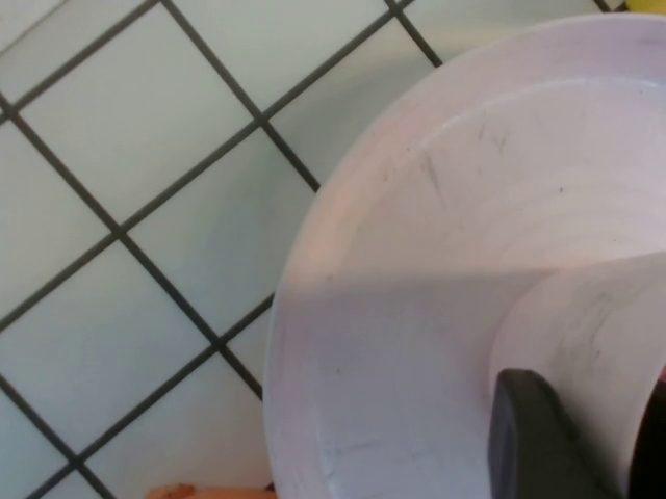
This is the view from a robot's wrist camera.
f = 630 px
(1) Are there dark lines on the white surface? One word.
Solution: Yes
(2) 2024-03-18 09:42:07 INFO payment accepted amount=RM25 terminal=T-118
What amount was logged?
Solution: The logged amount was RM25.
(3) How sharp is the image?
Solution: Slightly soft and grainy
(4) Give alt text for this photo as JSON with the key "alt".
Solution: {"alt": "Close-up of a pale pink plate on a white surface with a grid of dark lines, with a pale rounded object over it and a dark gripper part at the edge"}
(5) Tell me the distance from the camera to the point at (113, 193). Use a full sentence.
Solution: The estimated depth of the point at (113, 193) from the camera is 203 millimeters.
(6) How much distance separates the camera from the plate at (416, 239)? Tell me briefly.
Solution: The plate at (416, 239) is at a depth of 205 millimeters.
